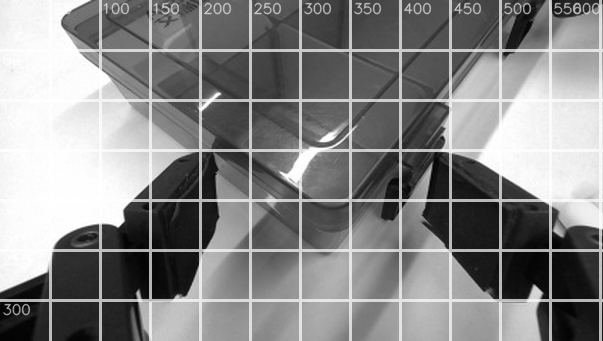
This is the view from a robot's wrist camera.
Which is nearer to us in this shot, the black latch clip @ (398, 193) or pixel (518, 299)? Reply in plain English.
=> That would be pixel (518, 299).
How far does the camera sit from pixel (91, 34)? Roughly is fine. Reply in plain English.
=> Its depth is about 12 cm.
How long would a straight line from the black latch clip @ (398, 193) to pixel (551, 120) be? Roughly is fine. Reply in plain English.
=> The distance is about 10 cm.
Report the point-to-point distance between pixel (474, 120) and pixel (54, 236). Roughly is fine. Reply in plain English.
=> Estimated: 19 cm.
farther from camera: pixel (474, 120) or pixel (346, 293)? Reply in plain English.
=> It's pixel (474, 120).
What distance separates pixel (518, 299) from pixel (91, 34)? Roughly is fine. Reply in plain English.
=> Roughly 16 cm in a straight line.
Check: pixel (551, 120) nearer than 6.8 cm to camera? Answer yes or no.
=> No.
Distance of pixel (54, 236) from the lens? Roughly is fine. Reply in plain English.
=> About 12 cm.
